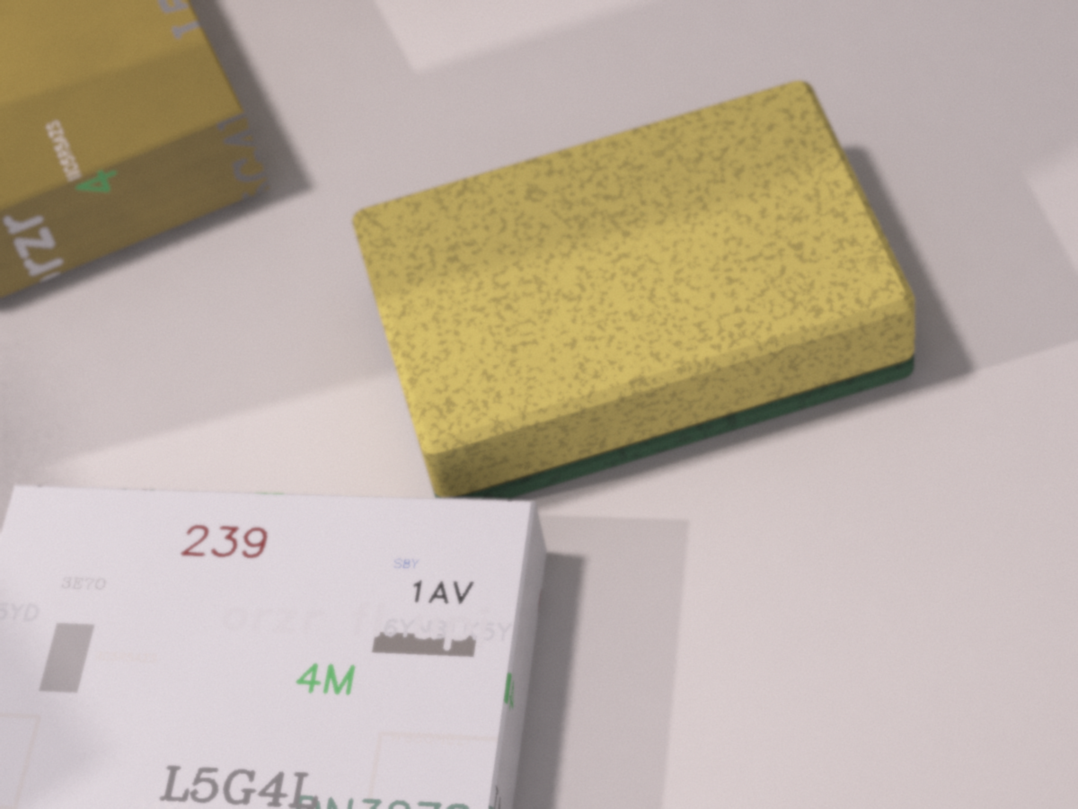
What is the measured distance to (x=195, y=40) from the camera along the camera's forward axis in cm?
55.9

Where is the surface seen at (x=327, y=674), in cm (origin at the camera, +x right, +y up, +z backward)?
(-4.2, -5.4, -46.6)

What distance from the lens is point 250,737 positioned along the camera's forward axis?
1.511ft

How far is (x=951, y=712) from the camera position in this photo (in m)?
0.468

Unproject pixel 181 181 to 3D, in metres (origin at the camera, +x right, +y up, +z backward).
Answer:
(-0.084, 0.053, -0.553)

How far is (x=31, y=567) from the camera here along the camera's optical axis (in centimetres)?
49.0

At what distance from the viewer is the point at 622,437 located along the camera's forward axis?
50.2 cm

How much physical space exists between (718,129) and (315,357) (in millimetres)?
106

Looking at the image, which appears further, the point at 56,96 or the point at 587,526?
the point at 56,96

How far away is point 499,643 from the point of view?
0.466m

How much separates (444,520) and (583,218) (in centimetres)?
7.9

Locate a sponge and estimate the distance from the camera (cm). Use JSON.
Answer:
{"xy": [635, 295], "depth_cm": 50.4}

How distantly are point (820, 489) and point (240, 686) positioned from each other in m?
0.131

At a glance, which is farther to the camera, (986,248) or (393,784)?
(986,248)

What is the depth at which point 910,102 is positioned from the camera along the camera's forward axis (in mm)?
561

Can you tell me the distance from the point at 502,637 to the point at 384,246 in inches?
3.99

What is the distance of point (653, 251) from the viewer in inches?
20.07
